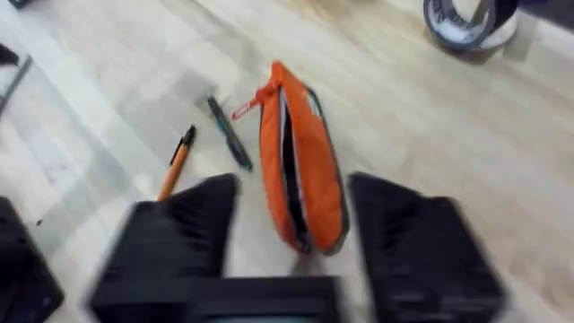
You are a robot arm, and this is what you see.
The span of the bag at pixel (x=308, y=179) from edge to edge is 9 centimeters.
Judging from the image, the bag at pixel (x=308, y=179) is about 20 centimeters long.
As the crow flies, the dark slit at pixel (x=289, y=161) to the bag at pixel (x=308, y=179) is 3 centimeters.
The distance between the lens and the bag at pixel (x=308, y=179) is 33 centimeters.
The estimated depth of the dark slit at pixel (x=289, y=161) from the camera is 32 centimeters.
